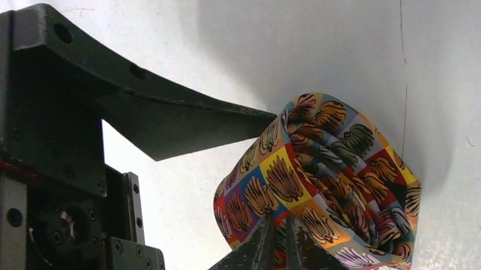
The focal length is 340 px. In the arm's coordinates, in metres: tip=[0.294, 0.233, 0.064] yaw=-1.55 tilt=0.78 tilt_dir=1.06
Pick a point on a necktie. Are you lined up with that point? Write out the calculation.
Necktie: at (322, 172)
Where the gripper would land, going straight down: (278, 221)
Error right in the picture ≈ 0.000 m
Error up in the picture ≈ 0.011 m
Picture right, in the arm's axes = (cos(yaw), sin(yaw)) = (cos(-1.55), sin(-1.55)) = (0.021, -1.000)
Picture up, in the arm's axes = (-sin(yaw), cos(yaw)) = (1.000, 0.021)
Move = error right × picture right + error up × picture up = 0.000 × (0.021, -1.000) + 0.011 × (1.000, 0.021) = (0.011, 0.000) m
Target = tip + move = (0.294, 0.233) + (0.011, 0.000) = (0.305, 0.233) m
Length of the move = √(0.011² + 0.000²) = 0.011 m
Lined up (within 0.02 m)? 0.011 < 0.02, so yes
